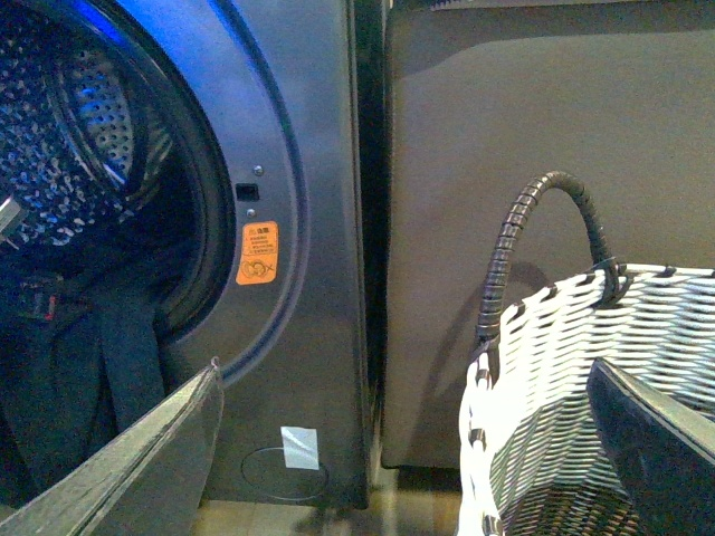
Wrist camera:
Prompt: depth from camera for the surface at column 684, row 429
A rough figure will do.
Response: It's about 7 centimetres away.

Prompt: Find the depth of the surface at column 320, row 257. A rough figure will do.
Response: Close to 38 centimetres.

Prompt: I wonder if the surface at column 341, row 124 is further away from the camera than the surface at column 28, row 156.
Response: No

